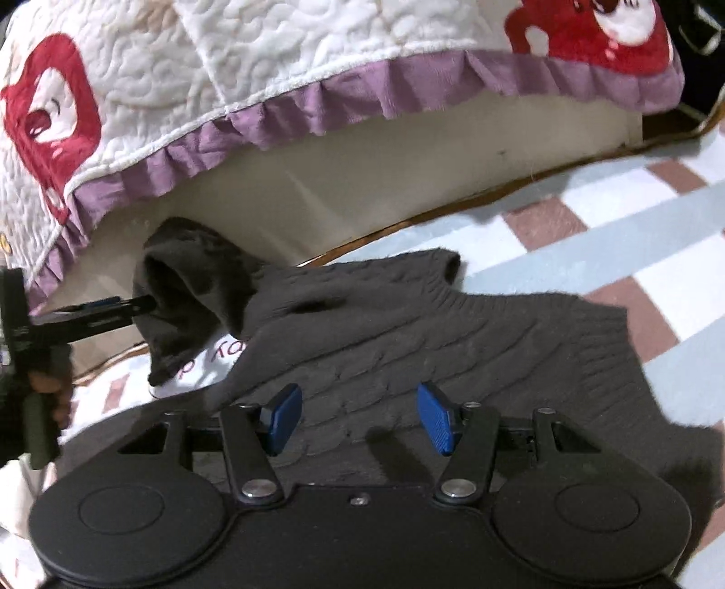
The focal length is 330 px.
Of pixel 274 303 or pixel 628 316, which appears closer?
pixel 628 316

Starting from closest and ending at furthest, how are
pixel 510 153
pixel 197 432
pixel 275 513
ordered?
1. pixel 275 513
2. pixel 197 432
3. pixel 510 153

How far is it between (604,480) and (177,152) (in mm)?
367

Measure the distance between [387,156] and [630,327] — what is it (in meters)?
0.263

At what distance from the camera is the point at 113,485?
4.6 centimetres

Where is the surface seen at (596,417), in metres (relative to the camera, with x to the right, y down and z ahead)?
(0.128, 0.057, 0.141)

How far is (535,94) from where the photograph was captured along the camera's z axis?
0.241 m

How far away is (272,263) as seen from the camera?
387 millimetres

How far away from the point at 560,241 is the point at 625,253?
0.061m

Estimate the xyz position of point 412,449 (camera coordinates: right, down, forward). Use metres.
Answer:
(0.031, 0.079, 0.180)

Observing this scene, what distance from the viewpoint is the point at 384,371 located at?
8.55 inches

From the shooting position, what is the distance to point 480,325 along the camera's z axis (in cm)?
20.5

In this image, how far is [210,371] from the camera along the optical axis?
0.343m

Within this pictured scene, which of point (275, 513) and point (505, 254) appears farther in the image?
point (505, 254)

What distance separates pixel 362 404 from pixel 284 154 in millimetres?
242

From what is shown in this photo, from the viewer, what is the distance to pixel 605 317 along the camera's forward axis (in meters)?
0.167

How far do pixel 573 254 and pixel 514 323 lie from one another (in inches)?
4.19

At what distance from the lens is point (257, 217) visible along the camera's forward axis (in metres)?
0.347

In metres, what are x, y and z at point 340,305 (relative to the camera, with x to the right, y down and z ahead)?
(-0.013, -0.005, 0.272)

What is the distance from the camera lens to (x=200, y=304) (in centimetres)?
33.7

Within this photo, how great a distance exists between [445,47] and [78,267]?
0.520 meters

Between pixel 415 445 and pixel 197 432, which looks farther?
pixel 415 445

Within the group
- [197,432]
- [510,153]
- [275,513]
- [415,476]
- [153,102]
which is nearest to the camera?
[275,513]
